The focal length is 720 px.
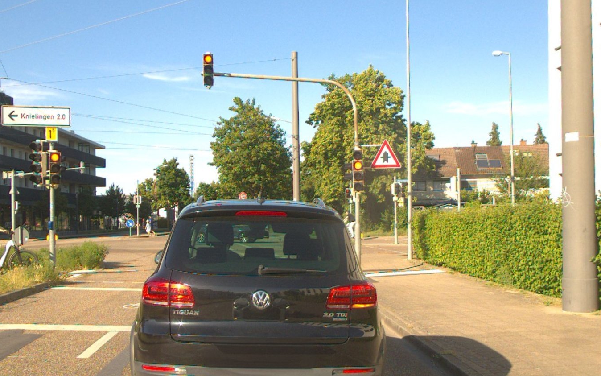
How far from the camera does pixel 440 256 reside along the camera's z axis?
20.8m

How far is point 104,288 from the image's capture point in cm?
1559

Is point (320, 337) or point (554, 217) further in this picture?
point (554, 217)

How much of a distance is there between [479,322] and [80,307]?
6.69 metres

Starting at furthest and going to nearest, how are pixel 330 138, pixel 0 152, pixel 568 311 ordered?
pixel 0 152 > pixel 330 138 > pixel 568 311

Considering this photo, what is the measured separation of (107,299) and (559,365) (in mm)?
8894

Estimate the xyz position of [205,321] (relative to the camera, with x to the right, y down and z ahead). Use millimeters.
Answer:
(-598, 803, 4492)

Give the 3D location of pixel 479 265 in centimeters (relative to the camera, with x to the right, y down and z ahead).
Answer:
(418, 172, 1689)

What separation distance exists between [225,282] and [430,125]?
48582 millimetres

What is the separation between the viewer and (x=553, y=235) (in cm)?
1271

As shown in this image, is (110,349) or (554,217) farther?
(554,217)

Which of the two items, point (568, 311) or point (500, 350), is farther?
point (568, 311)

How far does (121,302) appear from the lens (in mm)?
13065

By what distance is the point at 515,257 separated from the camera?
14.6m

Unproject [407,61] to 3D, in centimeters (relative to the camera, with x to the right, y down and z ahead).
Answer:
(349, -394, 2394)

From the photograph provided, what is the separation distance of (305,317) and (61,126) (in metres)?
16.0

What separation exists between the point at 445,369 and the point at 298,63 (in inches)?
1801

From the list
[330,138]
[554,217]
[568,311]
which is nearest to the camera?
[568,311]

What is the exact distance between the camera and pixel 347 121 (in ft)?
164

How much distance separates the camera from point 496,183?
6294 centimetres

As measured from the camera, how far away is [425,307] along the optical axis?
11934mm

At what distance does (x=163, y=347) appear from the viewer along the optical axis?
4.63 meters

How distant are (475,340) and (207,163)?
204 feet
